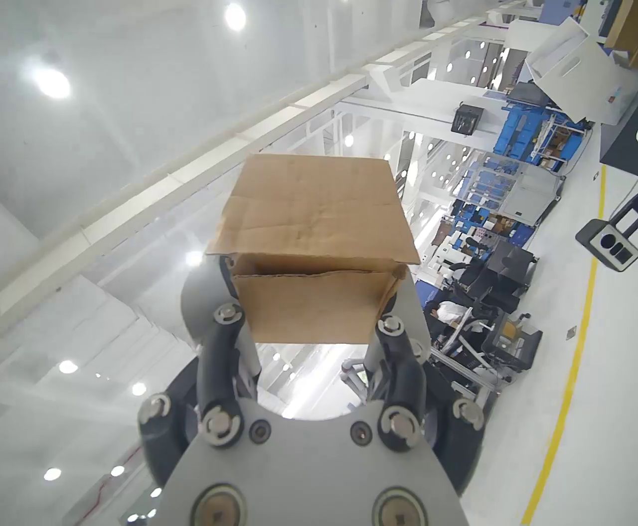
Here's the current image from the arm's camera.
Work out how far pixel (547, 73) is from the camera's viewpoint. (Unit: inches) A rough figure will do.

29

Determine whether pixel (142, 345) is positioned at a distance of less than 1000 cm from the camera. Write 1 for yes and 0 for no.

1

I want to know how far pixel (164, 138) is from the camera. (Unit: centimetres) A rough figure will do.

464

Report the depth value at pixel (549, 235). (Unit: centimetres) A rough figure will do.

386

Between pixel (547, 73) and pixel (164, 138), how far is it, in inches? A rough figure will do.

227

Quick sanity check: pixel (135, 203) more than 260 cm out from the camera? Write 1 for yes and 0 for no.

1

